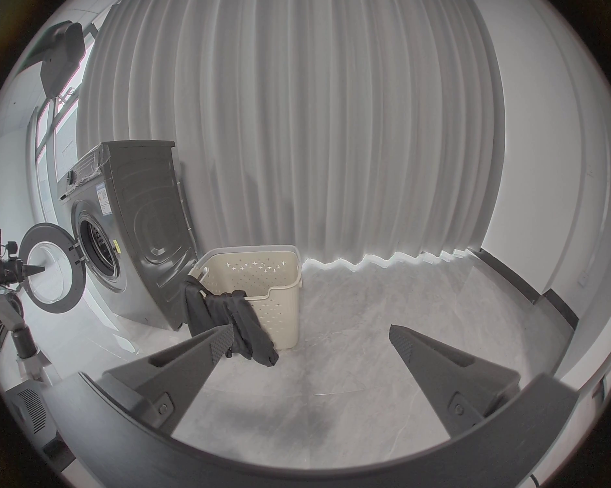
dist the point at <308, 271> to the point at <431, 231>? Give it in centimeters. Reply in plain English. About 94.6 cm apart.
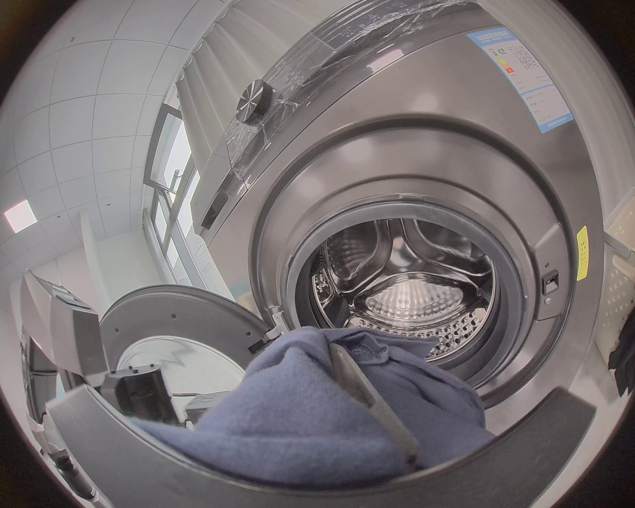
dist the point at <420, 117> to the point at <362, 109>? Give it in centimeters. Reply in plain English. About 5.0 cm apart.
